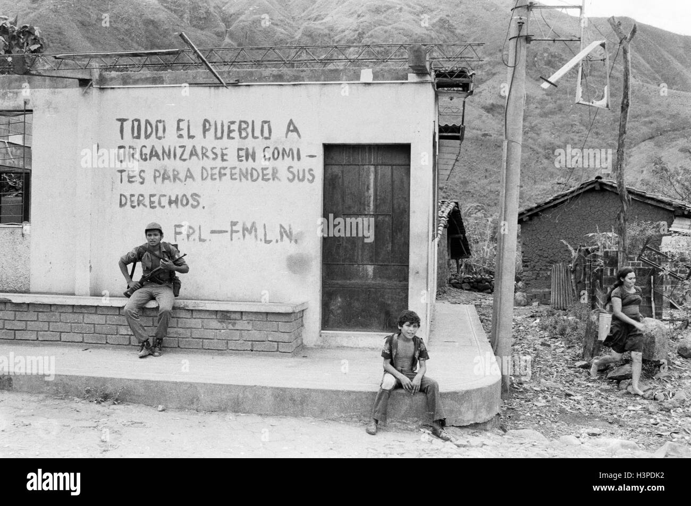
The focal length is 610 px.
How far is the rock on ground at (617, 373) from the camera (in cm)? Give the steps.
Edge pixels: (606, 376), (632, 371)
True size ≈ 35.9 cm
Size in pixels = √((632 - 606)² + (376 - 371)²) = 26 px
Depth = focal length × true size / size in pixels = 610 × 35.9 / 26 = 842.3 cm
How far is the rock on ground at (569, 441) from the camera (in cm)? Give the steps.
Edge pixels: (558, 440), (580, 440)
True size ≈ 22.6 cm
Size in pixels = 580 - 558 = 22 px
Depth = focal length × true size / size in pixels = 610 × 22.6 / 22 = 626.6 cm
